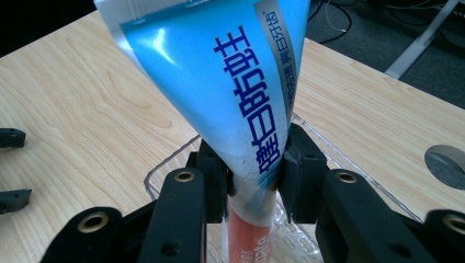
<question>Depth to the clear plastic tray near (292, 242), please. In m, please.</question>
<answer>0.204 m</answer>
